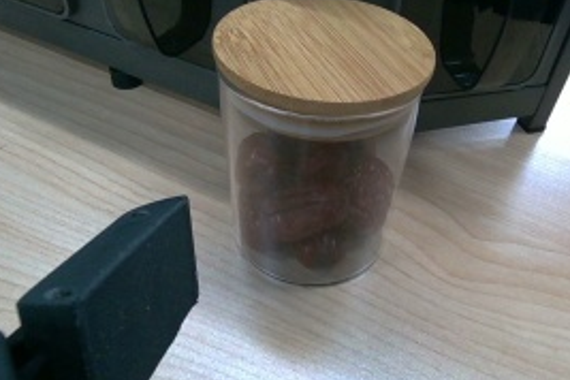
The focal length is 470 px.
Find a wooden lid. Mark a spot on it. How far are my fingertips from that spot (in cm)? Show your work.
Where the fingertips would meet: at (390, 220), depth ≈ 11.2 cm
Wooden lid: at (321, 56), depth ≈ 11.9 cm
Ahead = object depth − fingertip depth = 11.9 − 11.2 = 0.7 cm
Right of the fingertips ≈ -1.7 cm
Down from the fingertips ≈ -4.1 cm
Distance = √(ahead² + right² + down²) = √(0.7² + (-1.7)² + (-4.1)²) = 4.5 cm
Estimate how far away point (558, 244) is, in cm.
18.5
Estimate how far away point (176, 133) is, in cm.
20.9
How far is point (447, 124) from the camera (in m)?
0.216
